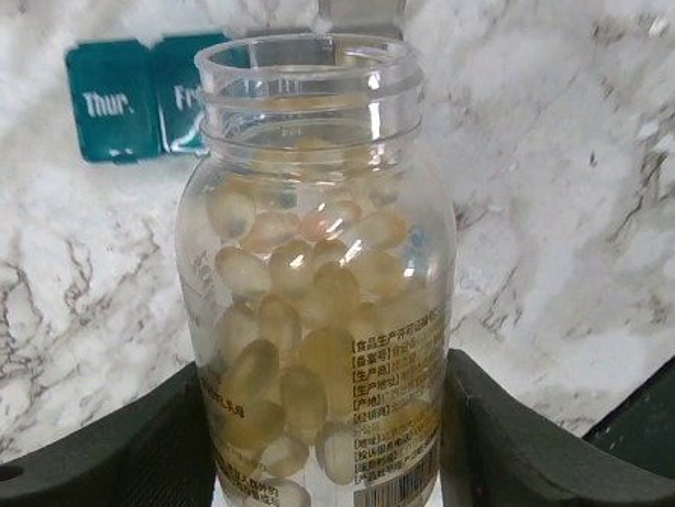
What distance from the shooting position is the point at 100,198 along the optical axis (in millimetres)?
235

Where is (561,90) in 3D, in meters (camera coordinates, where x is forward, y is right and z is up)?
(0.228, 0.086, 0.063)

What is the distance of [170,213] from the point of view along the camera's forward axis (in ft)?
0.777

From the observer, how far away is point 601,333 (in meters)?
0.247

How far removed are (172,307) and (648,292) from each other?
0.198 m

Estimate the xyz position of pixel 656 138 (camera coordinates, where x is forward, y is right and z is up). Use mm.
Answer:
(232, 126, 45)

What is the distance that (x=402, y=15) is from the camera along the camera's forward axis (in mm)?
223

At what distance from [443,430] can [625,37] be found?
6.91 inches

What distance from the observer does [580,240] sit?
0.240 m

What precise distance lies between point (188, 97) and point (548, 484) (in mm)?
177

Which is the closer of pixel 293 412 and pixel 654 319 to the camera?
pixel 293 412

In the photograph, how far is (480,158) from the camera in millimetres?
233

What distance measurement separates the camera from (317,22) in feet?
0.735

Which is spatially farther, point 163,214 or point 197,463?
point 163,214

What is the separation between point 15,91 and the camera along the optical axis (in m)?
0.228

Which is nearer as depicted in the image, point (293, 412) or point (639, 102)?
point (293, 412)

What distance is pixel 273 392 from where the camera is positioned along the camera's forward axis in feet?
0.333

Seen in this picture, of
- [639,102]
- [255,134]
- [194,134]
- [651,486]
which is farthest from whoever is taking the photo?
[639,102]

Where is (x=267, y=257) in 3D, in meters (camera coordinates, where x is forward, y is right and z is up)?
(0.093, -0.011, -0.001)

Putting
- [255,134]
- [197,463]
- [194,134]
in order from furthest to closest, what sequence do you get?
[194,134] > [197,463] > [255,134]

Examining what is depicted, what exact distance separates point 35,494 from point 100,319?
0.193m

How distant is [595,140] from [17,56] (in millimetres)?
221

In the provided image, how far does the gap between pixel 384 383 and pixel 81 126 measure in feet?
0.514
